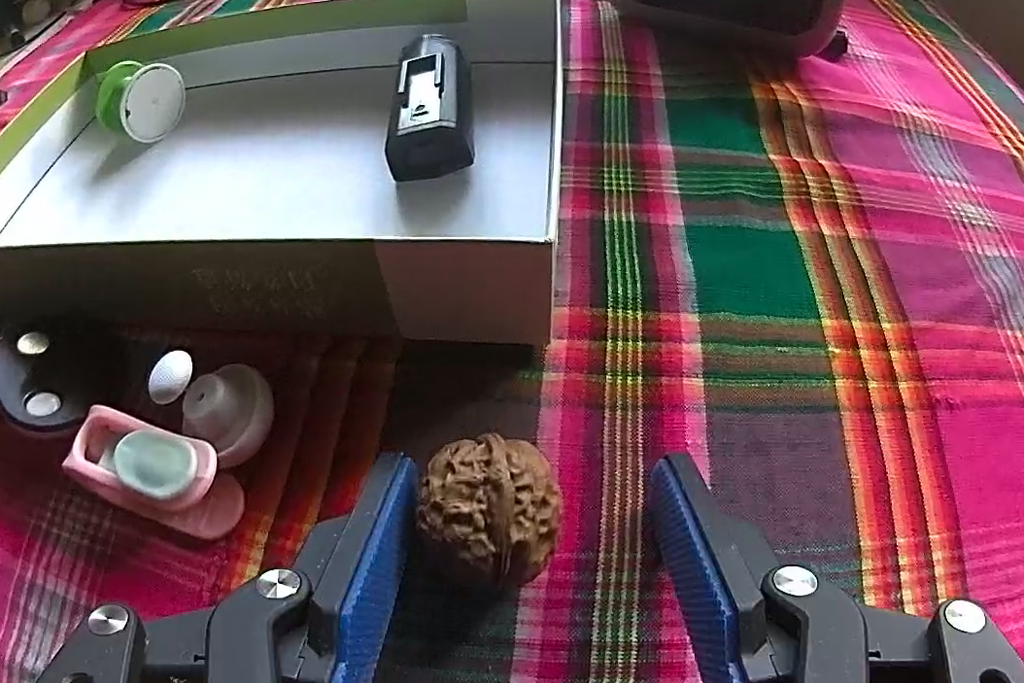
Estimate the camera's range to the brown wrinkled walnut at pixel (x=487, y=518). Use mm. approx. 101 millimetres
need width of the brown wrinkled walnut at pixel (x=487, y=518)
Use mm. approx. 26 millimetres
